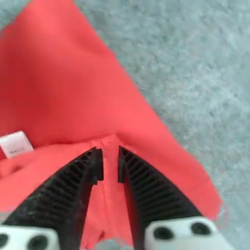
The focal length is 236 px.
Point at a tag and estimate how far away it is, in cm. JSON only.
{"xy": [15, 144], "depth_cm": 15.7}
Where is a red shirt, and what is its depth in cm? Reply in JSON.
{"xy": [52, 93], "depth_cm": 14.8}
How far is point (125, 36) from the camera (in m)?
0.152
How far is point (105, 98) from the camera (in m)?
0.152
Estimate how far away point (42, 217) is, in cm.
8.4
